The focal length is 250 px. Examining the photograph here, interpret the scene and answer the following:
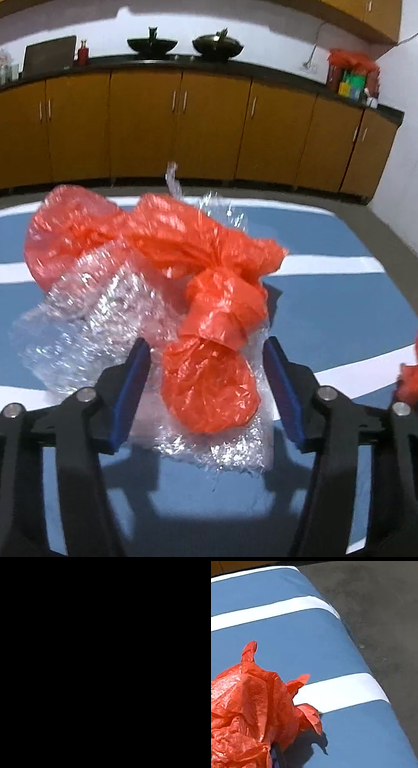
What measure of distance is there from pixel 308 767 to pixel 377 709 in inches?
2.69

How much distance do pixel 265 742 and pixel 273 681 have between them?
27mm

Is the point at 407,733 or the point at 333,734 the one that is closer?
the point at 333,734

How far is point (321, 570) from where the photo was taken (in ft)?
5.062

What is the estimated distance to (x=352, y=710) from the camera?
0.173 metres

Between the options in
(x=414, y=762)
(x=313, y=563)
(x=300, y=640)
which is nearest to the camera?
(x=414, y=762)

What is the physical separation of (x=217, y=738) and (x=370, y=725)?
0.111 meters

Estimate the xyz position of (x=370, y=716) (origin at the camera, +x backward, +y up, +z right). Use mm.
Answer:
(-169, -36, 41)

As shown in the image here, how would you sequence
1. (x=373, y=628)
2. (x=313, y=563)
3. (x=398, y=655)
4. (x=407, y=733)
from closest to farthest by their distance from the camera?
(x=407, y=733), (x=398, y=655), (x=373, y=628), (x=313, y=563)

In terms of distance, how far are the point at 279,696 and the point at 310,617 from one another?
16.3cm

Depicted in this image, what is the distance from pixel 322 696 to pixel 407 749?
2.95 inches

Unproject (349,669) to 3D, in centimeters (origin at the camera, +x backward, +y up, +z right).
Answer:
(-20.3, -0.4, 2.9)

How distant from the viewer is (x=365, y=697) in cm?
18.3

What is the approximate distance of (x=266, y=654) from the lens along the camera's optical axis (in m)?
0.216

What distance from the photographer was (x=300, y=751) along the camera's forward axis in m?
0.149

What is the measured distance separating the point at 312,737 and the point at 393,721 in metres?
0.064

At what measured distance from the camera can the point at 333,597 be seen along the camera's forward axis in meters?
1.281

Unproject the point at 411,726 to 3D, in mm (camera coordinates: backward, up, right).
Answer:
(-741, -186, 326)

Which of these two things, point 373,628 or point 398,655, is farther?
point 373,628

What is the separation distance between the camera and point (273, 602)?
283mm

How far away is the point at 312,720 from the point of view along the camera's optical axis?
0.423 ft

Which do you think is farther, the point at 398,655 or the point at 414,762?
the point at 398,655

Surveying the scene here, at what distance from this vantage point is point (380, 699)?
0.187m
